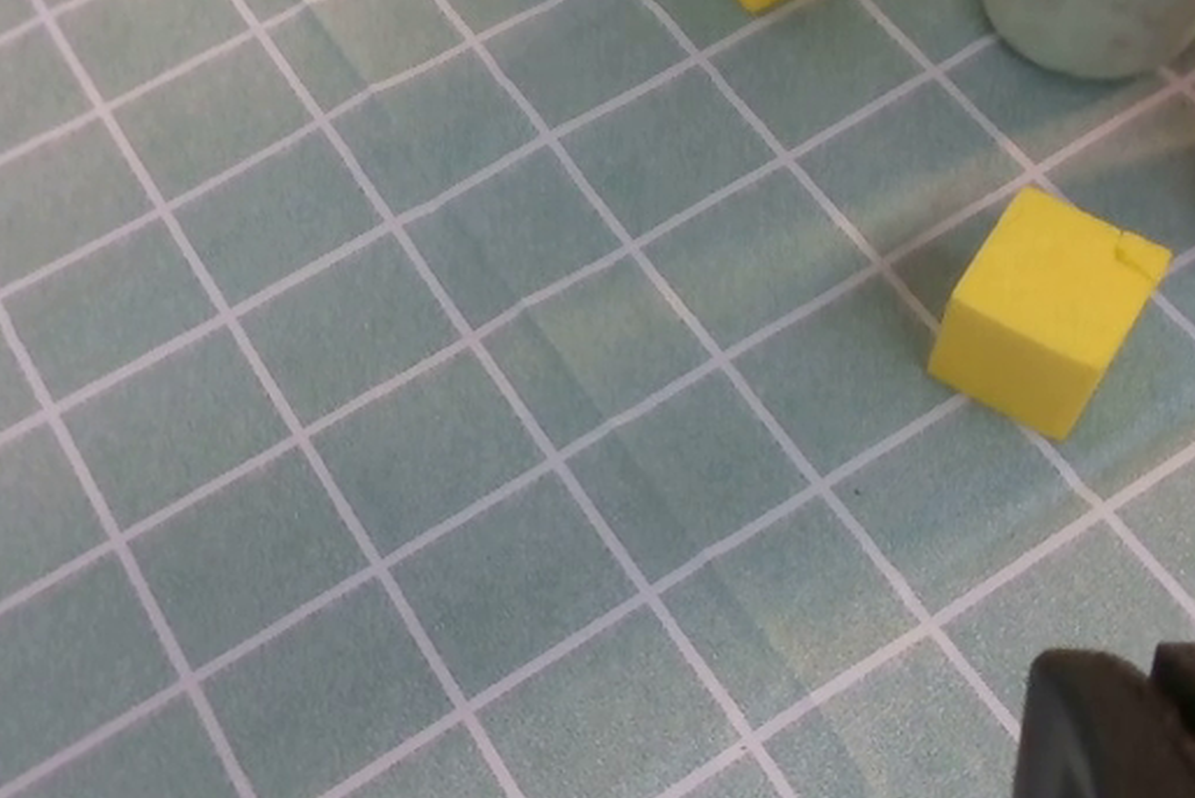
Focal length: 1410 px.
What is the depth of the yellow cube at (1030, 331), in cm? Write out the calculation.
Actual size ≈ 4.7 cm
Edges: (988, 403), (1097, 219)
Apparent size = sqrt((1097 - 988)^2 + (403 - 219)^2) = 214 px
Distance = focal length * actual size / apparent size = 1410 * 4.7 / 214 = 31.0 cm
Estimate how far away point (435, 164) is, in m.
0.37
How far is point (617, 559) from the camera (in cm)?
32.0
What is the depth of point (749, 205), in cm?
36.0
